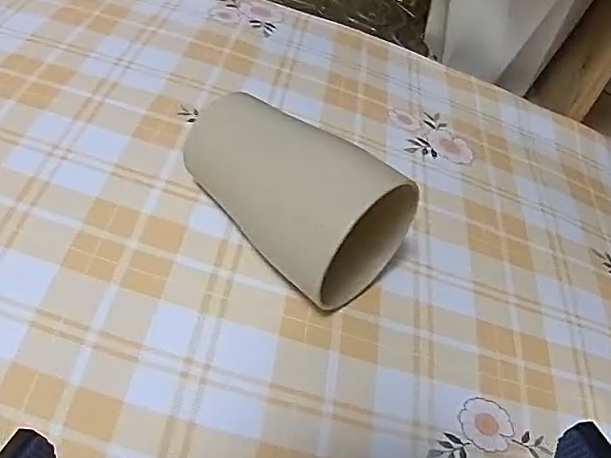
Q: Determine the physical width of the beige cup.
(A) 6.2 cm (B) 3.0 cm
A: (A) 6.2 cm
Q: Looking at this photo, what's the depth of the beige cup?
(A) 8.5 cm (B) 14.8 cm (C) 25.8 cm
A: (C) 25.8 cm
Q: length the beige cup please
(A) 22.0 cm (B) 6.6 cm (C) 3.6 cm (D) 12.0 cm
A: (D) 12.0 cm
